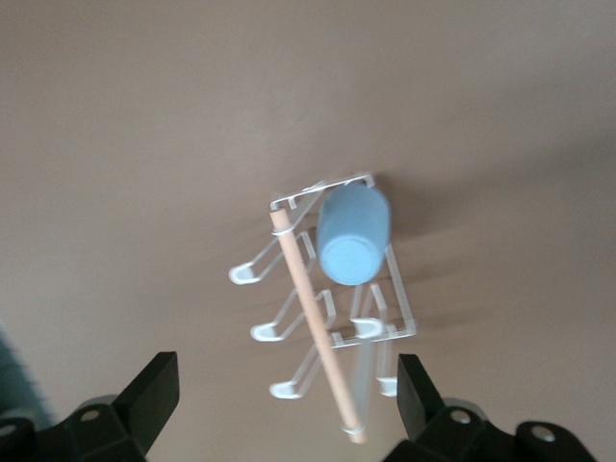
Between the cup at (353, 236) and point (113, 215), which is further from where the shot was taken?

Looks like point (113, 215).

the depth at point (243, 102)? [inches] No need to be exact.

That's 19 in.

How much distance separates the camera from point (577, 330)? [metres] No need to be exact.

0.47 m from the camera.

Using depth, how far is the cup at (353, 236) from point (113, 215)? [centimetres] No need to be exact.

Straight line: 42 cm.

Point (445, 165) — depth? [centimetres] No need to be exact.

Around 44 cm.

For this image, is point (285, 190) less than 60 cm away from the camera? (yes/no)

Yes

